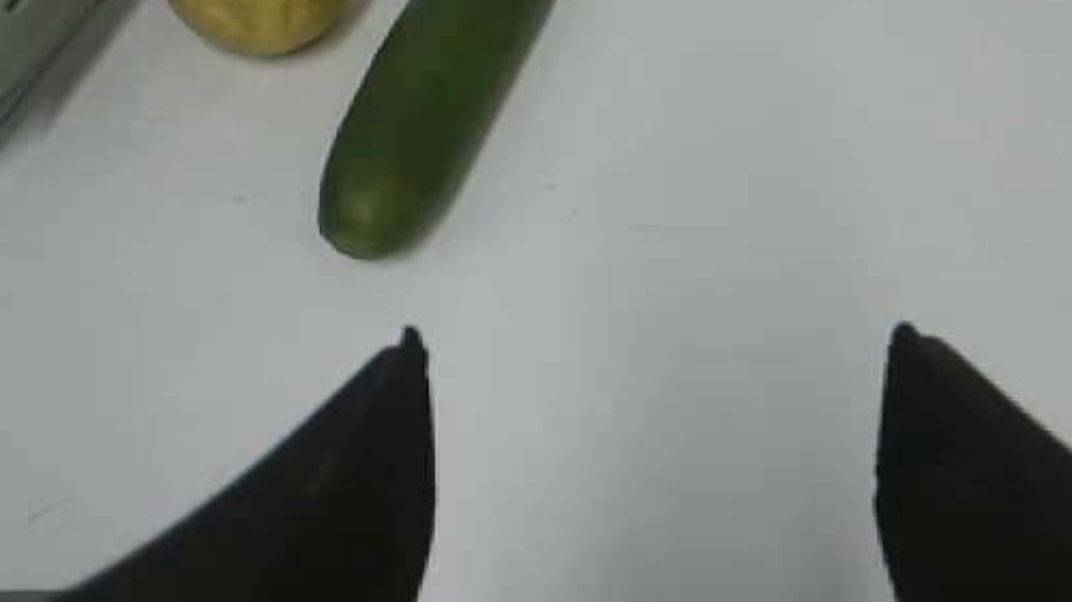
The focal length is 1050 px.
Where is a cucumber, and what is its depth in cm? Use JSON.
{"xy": [444, 65], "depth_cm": 39.6}
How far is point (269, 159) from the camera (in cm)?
41.7
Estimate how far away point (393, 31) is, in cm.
41.3
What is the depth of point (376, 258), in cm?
37.7
